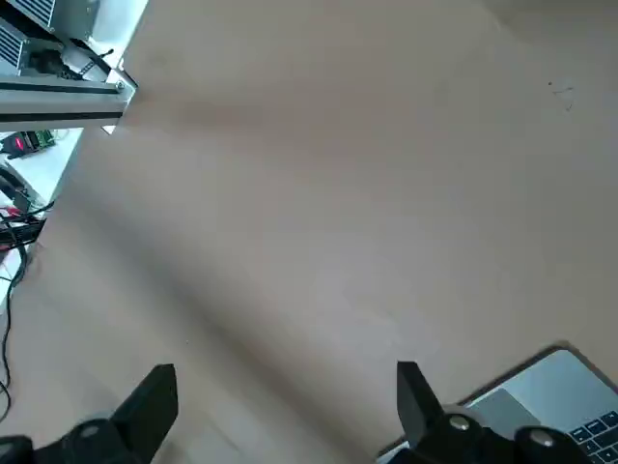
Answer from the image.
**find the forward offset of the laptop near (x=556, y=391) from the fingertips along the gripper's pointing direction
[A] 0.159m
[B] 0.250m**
[B]

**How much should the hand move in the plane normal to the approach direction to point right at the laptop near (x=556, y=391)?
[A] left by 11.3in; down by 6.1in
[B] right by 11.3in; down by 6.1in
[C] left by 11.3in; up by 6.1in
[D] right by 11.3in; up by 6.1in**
[B]

